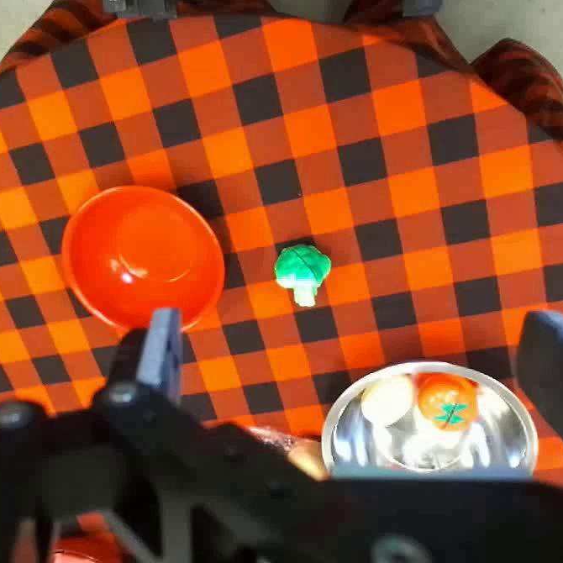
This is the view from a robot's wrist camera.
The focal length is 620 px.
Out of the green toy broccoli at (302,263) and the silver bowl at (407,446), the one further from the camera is the silver bowl.
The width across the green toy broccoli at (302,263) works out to five centimetres.
